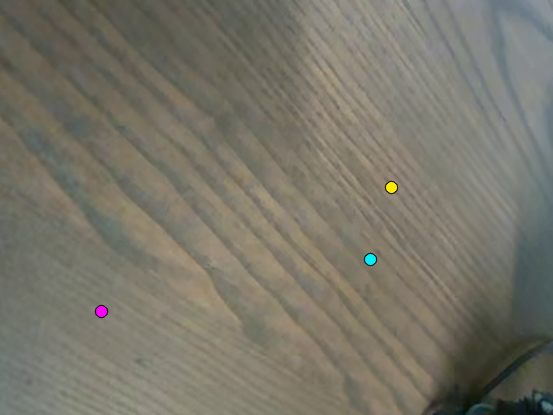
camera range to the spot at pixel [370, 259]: 32.3 cm
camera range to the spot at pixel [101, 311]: 23.1 cm
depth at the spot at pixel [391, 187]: 32.6 cm
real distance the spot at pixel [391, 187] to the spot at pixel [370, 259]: 4.1 cm
